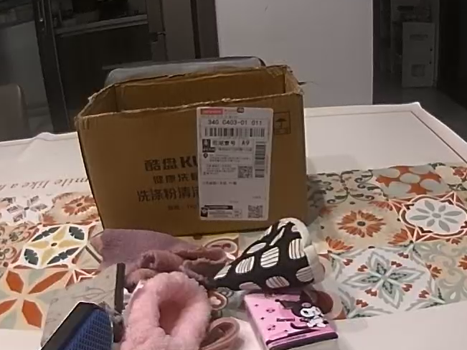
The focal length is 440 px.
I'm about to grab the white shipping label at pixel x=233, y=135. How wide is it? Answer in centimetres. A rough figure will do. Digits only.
7
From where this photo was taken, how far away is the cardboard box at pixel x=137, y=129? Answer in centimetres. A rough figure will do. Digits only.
41
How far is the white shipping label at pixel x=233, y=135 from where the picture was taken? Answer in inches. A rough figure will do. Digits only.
17
